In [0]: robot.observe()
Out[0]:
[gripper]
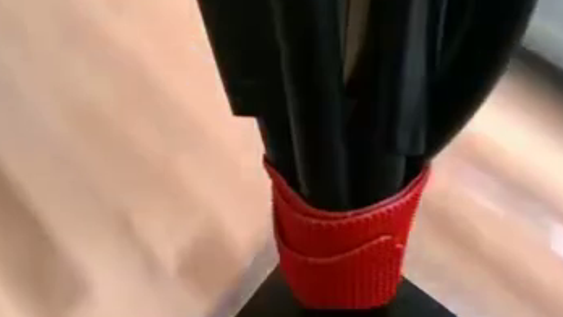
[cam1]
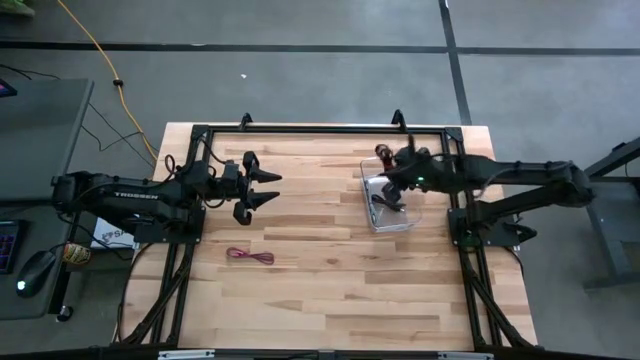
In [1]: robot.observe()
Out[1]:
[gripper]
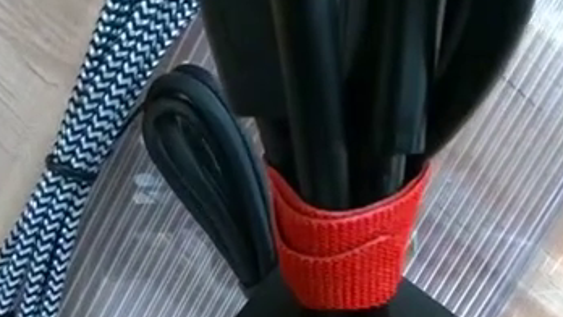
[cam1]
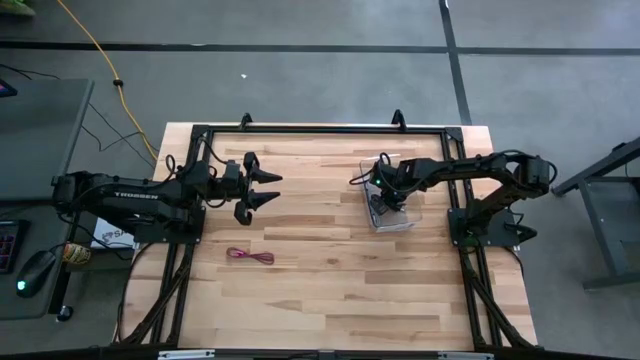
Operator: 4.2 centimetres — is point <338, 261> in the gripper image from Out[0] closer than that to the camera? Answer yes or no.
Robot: no
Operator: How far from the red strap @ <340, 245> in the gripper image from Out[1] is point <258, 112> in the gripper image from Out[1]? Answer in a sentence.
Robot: I'd say 2.1 centimetres.
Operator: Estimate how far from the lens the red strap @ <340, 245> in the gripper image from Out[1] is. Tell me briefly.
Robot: 7.0 centimetres, roughly.
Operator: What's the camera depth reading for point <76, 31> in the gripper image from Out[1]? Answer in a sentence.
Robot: I'd say 13.3 centimetres.
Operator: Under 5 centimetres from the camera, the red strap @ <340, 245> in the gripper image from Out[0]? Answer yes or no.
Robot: no
